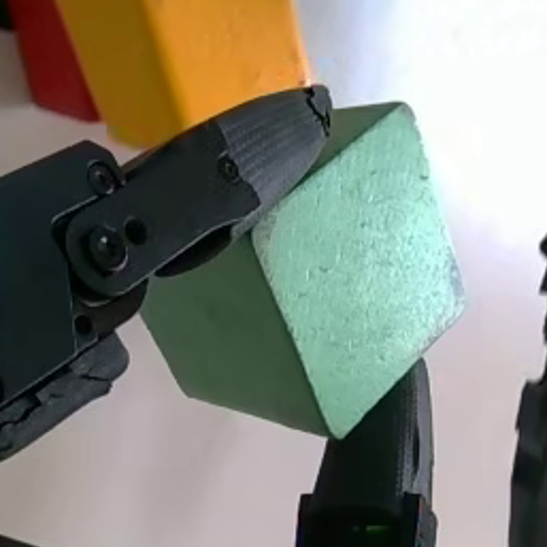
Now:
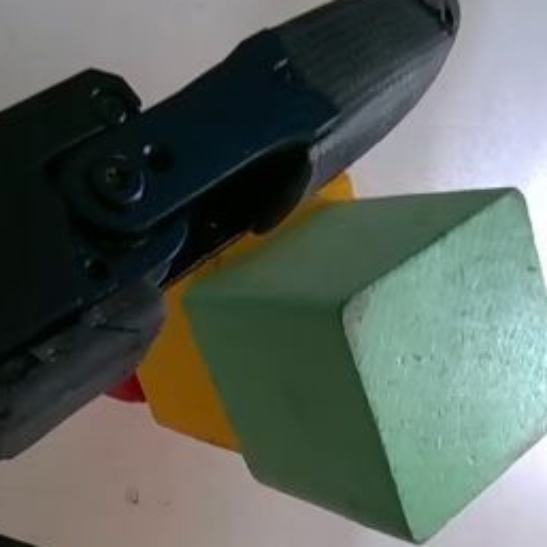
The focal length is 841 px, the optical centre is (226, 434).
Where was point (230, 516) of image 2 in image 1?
hidden
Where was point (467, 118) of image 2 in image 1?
out of view
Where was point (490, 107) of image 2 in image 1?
out of view
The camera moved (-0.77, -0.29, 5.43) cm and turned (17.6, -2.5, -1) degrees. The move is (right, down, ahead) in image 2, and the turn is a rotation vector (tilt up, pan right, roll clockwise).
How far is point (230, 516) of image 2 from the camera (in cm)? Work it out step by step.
Match in image 1: hidden, so can't triangulate
Estimated depth ≈ 30.0 cm
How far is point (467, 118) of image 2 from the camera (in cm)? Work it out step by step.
Match in image 1: out of view, so can't triangulate
Estimated depth ≈ 32.1 cm
